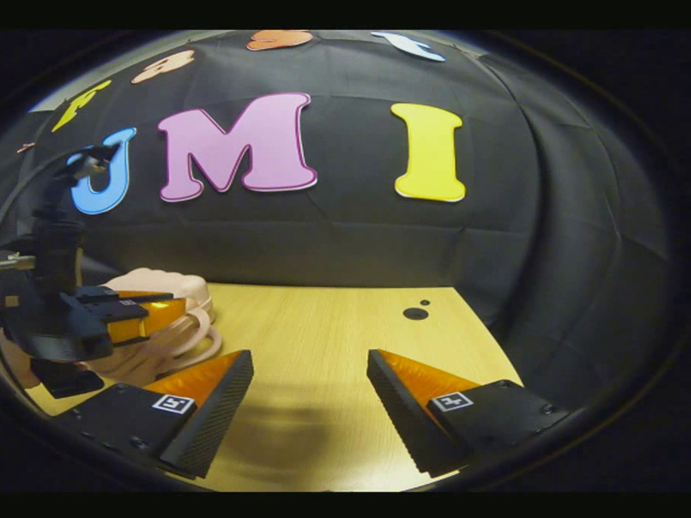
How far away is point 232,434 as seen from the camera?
161mm

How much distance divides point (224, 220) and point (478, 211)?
2.125 ft

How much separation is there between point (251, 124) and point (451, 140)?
45.5cm

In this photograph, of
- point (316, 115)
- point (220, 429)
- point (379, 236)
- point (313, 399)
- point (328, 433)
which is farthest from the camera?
point (379, 236)

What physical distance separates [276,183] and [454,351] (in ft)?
1.698

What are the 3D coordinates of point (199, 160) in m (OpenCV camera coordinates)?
(-0.306, -0.265, 0.382)

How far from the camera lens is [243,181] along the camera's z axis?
43.0 centimetres

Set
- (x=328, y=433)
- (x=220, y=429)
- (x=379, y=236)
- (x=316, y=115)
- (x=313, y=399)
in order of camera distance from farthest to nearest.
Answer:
(x=379, y=236) → (x=316, y=115) → (x=313, y=399) → (x=328, y=433) → (x=220, y=429)

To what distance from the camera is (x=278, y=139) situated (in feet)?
1.291

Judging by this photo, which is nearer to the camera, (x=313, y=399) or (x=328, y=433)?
(x=328, y=433)

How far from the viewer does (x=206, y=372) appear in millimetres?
91

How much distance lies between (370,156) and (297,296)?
40.3 cm

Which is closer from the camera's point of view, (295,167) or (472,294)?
(295,167)

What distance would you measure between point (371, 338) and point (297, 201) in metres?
0.350

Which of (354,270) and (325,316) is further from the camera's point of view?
(354,270)

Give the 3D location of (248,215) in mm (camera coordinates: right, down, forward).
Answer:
(-213, -116, 476)

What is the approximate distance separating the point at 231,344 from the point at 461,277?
2.058 ft

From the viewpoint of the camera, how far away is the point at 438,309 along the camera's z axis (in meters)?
0.509

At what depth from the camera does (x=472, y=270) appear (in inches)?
23.93

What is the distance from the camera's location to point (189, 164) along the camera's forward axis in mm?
380

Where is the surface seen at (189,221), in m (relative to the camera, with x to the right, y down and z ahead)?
(-0.372, -0.116, 0.457)

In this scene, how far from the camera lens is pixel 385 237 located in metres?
0.541

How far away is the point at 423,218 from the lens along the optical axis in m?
0.522
